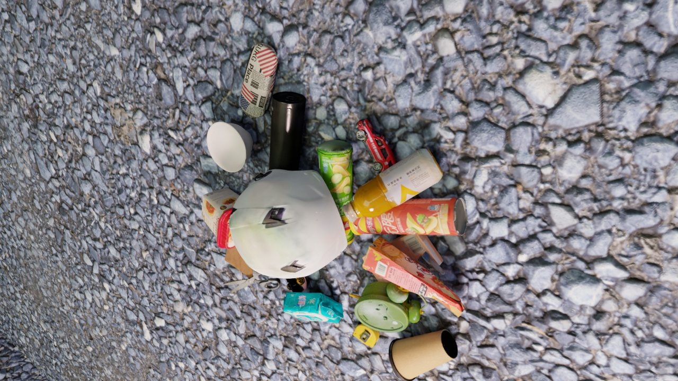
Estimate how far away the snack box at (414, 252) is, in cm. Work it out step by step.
Edge pixels: (391, 241), (443, 271)
Actual size parallel to the image plane ≈ 12.4 cm
Apparent size = √((443 − 391)² + (271 − 241)²) = 60 px
Focal length ≈ 490 px
Depth = focal length × actual size ÷ apparent size = 490 × 12.4 ÷ 60 = 101.3 cm
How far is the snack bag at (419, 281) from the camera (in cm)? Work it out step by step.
Edge pixels: (368, 249), (463, 311)
Actual size parallel to the image plane ≈ 21.6 cm
Apparent size = √((463 − 368)² + (311 − 249)²) = 113 px
Depth = focal length × actual size ÷ apparent size = 490 × 21.6 ÷ 113 = 93.7 cm
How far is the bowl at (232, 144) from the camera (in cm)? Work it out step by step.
Edge pixels: (229, 123), (229, 172)
Actual size parallel to the image plane ≈ 11.3 cm
Apparent size = 172 − 123 = 49 px
Depth = focal length × actual size ÷ apparent size = 490 × 11.3 ÷ 49 = 113.0 cm
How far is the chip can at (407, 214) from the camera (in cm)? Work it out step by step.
Edge pixels: (348, 223), (466, 223)
Actual size parallel to the image plane ≈ 22.4 cm
Apparent size = 466 − 348 = 118 px
Depth = focal length × actual size ÷ apparent size = 490 × 22.4 ÷ 118 = 93.0 cm
